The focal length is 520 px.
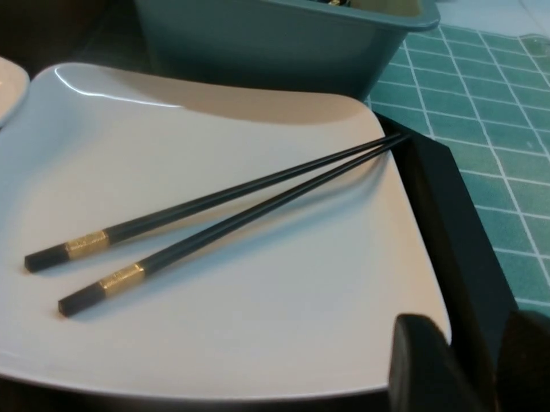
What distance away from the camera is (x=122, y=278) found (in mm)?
248

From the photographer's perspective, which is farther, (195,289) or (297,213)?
(297,213)

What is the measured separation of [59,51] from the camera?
0.398 metres

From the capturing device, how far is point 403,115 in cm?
42.4

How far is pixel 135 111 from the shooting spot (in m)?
0.352

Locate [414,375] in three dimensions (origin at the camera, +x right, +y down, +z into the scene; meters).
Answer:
(0.024, 0.029, 0.089)

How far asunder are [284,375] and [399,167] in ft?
0.631

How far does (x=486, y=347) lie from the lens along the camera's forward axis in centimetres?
24.0

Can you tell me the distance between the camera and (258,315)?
0.810 feet

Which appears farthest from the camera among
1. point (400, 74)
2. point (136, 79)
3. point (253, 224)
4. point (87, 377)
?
point (400, 74)

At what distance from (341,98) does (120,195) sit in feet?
0.566

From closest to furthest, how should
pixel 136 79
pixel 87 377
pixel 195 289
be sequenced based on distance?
pixel 87 377 → pixel 195 289 → pixel 136 79

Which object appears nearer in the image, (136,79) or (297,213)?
(297,213)

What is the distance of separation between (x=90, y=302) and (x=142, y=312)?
0.076 feet

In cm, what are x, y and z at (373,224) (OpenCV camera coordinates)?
(5.8, 1.1, 30.7)

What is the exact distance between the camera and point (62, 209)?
0.280m

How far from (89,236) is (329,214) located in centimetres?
13.5

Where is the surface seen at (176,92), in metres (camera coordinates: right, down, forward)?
(-0.069, -0.079, 0.365)

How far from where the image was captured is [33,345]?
210 millimetres

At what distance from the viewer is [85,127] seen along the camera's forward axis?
327 millimetres

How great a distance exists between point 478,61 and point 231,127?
305mm

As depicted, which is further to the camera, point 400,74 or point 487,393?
point 400,74

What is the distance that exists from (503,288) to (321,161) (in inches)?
5.27
